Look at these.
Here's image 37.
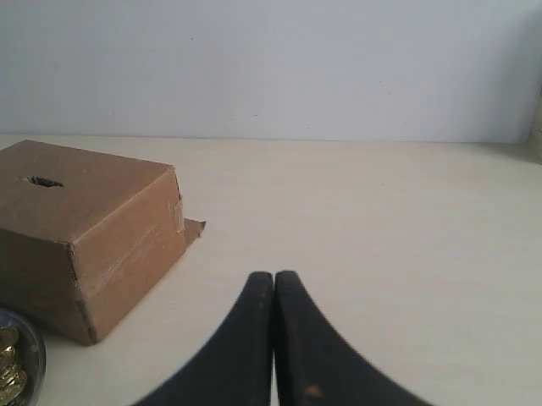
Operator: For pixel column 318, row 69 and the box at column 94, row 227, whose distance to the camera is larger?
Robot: Pixel column 318, row 69.
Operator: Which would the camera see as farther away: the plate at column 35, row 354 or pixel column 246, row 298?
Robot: The plate at column 35, row 354.
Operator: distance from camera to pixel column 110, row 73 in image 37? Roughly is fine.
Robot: Approximately 65 centimetres.
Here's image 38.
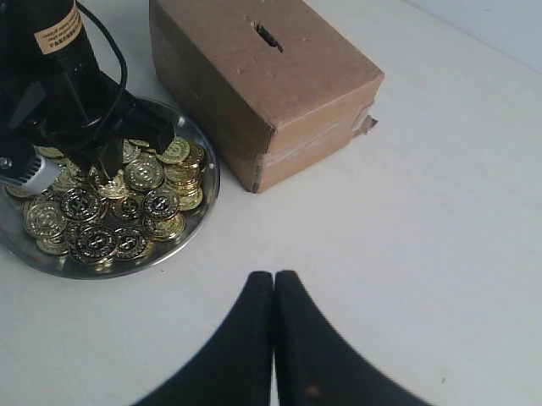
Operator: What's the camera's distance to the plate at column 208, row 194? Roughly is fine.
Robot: Approximately 39 centimetres.
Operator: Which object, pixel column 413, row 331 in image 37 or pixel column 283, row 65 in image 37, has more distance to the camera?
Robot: Pixel column 283, row 65 in image 37.
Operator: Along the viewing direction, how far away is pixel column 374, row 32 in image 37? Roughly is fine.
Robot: Approximately 57 centimetres.
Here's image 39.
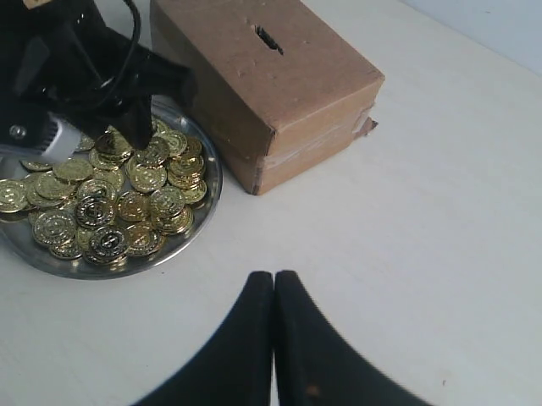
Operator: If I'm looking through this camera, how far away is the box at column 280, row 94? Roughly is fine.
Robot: Approximately 35 centimetres.
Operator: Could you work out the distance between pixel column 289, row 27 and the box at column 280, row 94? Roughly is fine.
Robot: Approximately 9 centimetres.
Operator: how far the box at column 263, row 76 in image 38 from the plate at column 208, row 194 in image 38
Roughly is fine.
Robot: Approximately 12 centimetres.
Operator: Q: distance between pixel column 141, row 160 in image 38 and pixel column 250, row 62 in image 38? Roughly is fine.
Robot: Approximately 14 centimetres.
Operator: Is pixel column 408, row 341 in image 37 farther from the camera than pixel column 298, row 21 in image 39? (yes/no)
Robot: No.
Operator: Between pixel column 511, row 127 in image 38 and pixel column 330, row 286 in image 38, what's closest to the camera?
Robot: Pixel column 330, row 286 in image 38.
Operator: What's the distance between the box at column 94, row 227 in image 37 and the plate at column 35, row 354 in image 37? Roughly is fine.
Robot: Approximately 11 centimetres.
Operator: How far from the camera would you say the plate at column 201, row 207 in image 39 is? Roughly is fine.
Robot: Approximately 39 centimetres.
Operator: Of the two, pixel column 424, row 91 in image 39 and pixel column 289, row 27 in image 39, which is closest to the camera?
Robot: Pixel column 289, row 27 in image 39.
